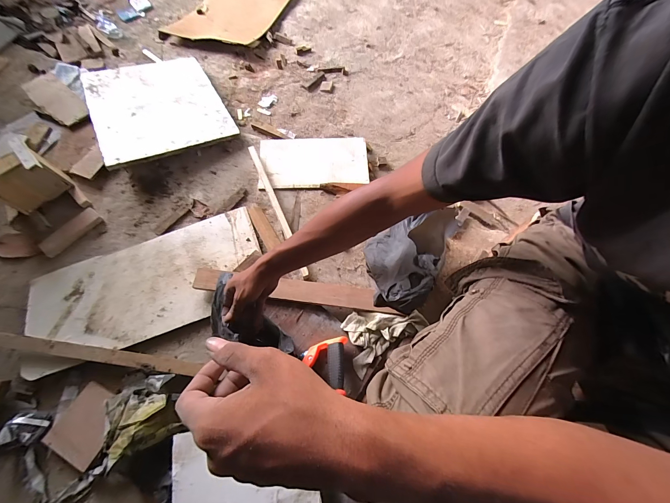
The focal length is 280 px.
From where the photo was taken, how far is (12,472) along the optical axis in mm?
566

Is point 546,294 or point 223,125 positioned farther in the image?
point 223,125

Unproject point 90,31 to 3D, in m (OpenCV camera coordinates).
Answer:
(-0.986, -0.886, 1.142)

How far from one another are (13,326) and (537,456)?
102.4 centimetres

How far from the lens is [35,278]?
28.04 inches

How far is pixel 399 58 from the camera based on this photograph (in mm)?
1181

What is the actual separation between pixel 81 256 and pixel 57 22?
1.144m

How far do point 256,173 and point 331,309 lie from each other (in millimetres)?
483

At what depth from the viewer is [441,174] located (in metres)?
0.291

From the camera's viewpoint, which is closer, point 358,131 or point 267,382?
point 267,382

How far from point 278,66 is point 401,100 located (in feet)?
1.630

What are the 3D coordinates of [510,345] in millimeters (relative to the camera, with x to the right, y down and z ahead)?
(153, 82, 247)

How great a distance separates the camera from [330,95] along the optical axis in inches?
41.70

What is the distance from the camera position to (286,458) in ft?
0.517

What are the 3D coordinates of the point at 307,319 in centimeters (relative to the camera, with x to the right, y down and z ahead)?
(-6.5, 16.0, 66.6)

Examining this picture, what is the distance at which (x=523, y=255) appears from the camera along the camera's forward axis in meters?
0.368

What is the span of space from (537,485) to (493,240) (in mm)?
718

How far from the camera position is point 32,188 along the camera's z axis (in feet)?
2.477

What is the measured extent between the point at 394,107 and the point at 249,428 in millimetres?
1124

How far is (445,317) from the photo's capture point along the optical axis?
299 mm

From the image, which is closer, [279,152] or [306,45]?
[279,152]

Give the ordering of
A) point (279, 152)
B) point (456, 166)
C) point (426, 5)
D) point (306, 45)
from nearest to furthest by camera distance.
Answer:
1. point (456, 166)
2. point (279, 152)
3. point (306, 45)
4. point (426, 5)

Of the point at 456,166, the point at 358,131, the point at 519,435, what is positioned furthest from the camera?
the point at 358,131
